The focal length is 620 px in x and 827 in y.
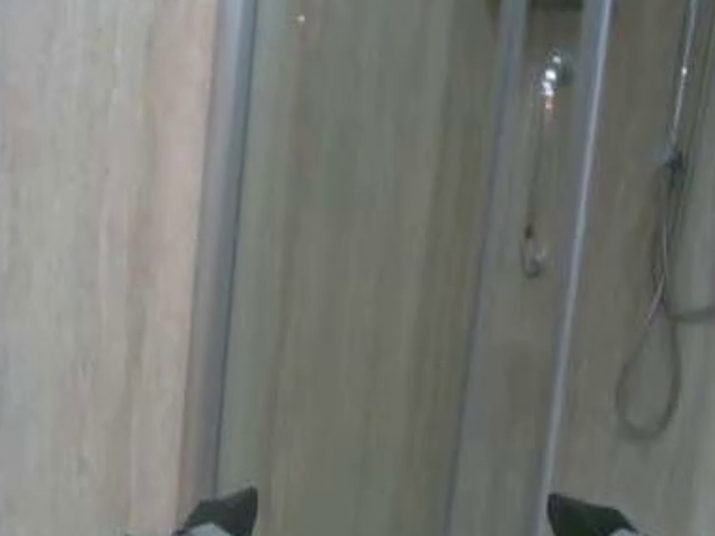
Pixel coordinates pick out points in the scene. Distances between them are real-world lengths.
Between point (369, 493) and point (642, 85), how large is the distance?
0.948m

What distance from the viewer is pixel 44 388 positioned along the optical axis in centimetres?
65.7

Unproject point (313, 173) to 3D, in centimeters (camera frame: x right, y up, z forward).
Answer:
(-5.2, 8.2, 72.5)

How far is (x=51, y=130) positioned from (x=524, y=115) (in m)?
0.466

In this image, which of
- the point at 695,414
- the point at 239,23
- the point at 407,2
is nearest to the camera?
the point at 407,2

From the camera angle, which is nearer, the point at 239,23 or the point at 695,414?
the point at 239,23

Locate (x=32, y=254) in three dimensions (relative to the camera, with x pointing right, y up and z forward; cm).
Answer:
(-33.0, 0.9, 63.0)

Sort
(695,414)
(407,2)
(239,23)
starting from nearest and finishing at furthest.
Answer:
(407,2) → (239,23) → (695,414)

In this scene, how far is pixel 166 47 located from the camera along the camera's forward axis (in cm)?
71.6

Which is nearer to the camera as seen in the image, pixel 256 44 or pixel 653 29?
pixel 256 44

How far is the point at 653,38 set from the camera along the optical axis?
1248 millimetres

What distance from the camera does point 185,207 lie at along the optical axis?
762 millimetres

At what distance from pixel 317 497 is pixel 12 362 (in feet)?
1.117

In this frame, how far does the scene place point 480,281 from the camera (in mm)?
594

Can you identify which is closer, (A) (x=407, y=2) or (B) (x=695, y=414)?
(A) (x=407, y=2)

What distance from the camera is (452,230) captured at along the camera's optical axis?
61.7cm

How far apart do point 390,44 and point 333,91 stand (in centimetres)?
8.1

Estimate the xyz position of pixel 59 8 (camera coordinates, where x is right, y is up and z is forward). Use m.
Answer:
(-0.295, 0.192, 0.621)

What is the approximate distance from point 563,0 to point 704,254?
2.689 ft

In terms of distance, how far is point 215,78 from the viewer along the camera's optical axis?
771mm

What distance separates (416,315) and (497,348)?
0.309ft

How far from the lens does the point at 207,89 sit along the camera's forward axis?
2.514ft

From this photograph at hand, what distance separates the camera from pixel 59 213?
64.7cm
